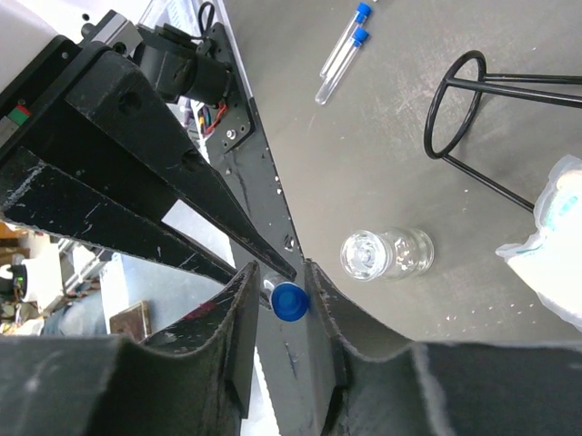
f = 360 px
Determine whether pixel x=532, y=105 is positioned farther from the camera than pixel x=25, y=108.

Yes.

Camera-wise, pixel x=2, y=214 or pixel x=516, y=280, which is closer?

Pixel x=2, y=214.

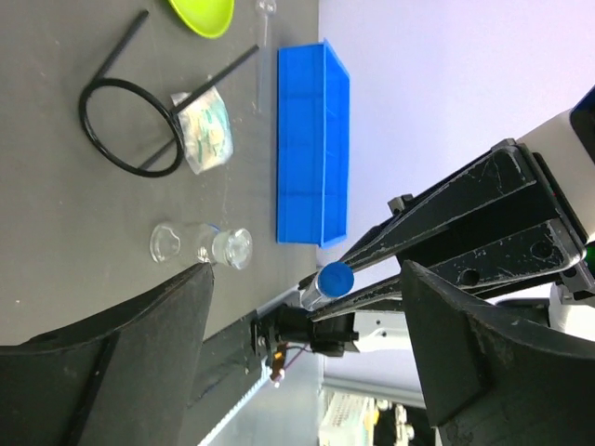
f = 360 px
Determine whether pixel x=336, y=163 is positioned farther from the camera than pixel x=262, y=165.

Yes.

Camera-wise, pixel x=513, y=152 or pixel x=514, y=60, which is closer?

Pixel x=513, y=152.

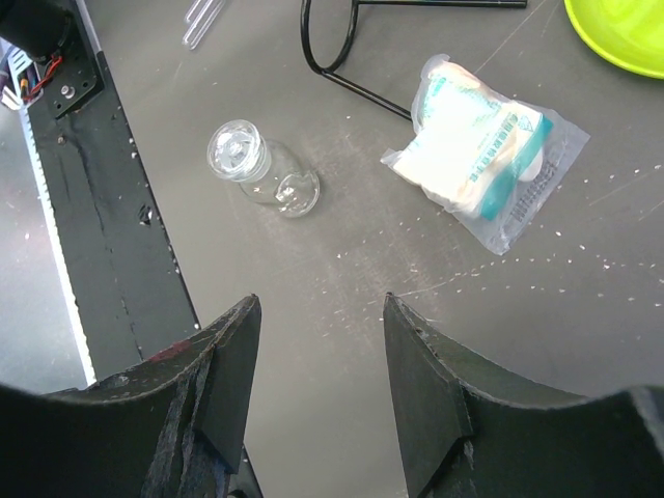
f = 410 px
Determine whether pixel x=249, y=368 is positioned farther from the camera than pixel x=36, y=418.

Yes.

Camera-wise, pixel x=533, y=359 or pixel x=267, y=82, which is closer?

Pixel x=533, y=359.

